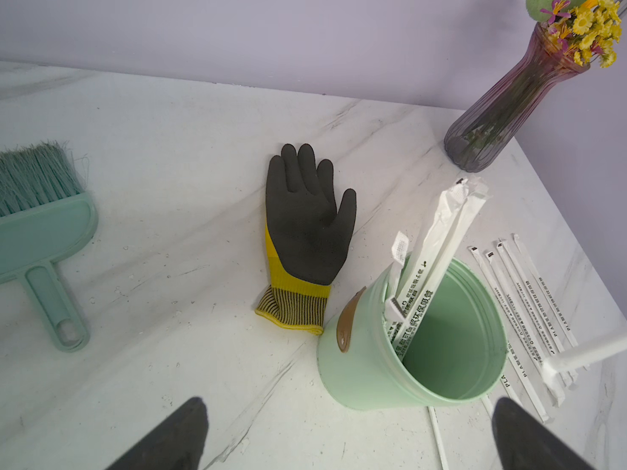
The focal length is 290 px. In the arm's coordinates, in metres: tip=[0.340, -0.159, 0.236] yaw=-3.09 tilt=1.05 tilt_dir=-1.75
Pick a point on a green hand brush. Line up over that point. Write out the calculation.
Green hand brush: pixel (18, 213)
Spot straight below the gripper: (268, 426)
Error right in the picture: about -0.242 m
Error up in the picture: about 0.155 m
Picture right, in the arm's axes = (cos(yaw), sin(yaw)) = (cos(-3.09), sin(-3.09)) = (-0.999, -0.052)
Picture up, in the arm's axes = (-sin(yaw), cos(yaw)) = (0.052, -0.999)
Move = error right * picture right + error up * picture up = -0.242 * (-0.999, -0.052) + 0.155 * (0.052, -0.999) = (0.250, -0.142) m
Target = tip + move = (0.340, -0.159) + (0.250, -0.142) = (0.590, -0.301) m
Distance to move = sqrt(0.250^2 + (-0.142)^2) = 0.288 m
Lined up before the move (within 0.02 m)? 0.288 >= 0.02, so no
